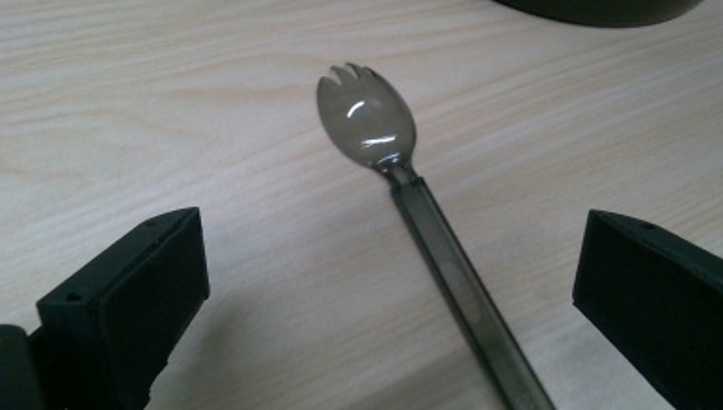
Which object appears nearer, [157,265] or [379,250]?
[157,265]

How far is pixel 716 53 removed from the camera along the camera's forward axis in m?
0.185

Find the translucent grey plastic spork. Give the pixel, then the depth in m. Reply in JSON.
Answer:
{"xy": [407, 213], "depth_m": 0.124}

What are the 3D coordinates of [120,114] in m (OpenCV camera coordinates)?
(-0.079, -0.030, 0.130)

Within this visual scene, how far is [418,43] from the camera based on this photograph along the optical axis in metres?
0.163

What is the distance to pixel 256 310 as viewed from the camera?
0.108 metres

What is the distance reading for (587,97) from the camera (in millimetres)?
161

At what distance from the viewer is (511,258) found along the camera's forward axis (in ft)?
0.408

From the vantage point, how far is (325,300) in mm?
111

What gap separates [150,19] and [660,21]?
0.729 feet

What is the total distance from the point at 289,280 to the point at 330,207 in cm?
2.6

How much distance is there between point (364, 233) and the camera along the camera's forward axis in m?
0.122

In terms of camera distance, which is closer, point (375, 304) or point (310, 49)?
point (375, 304)

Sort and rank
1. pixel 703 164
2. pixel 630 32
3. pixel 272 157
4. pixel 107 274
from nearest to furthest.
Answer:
pixel 107 274 → pixel 272 157 → pixel 703 164 → pixel 630 32

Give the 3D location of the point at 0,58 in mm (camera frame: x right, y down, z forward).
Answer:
(-123, -50, 134)

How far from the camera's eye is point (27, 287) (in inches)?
4.05

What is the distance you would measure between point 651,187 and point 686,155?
25mm

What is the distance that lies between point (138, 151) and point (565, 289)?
0.451 ft
